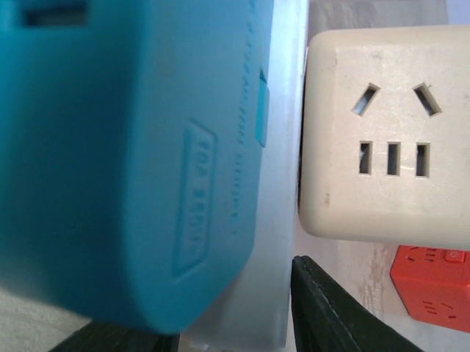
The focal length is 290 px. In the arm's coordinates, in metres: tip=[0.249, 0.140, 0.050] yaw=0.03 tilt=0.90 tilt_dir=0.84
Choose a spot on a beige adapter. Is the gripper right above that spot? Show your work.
Beige adapter: at (385, 179)
Spot straight below the gripper: (237, 274)
Error right in the image ≈ 0.005 m
Error up in the image ≈ 0.028 m
Image right, in the arm's axes = (cos(yaw), sin(yaw)) = (cos(0.03), sin(0.03)) = (1.000, 0.030)
Image up, in the arm's axes = (-sin(yaw), cos(yaw)) = (-0.030, 1.000)
Move = error right × image right + error up × image up = 0.005 × (1.000, 0.030) + 0.028 × (-0.030, 1.000) = (0.004, 0.028) m
New position = tip + move = (0.249, 0.140) + (0.004, 0.028) = (0.253, 0.168) m
Distance to move = √(0.004² + 0.028²) = 0.028 m
Lined up (within 0.02 m)? 0.028 ≥ 0.02, so no
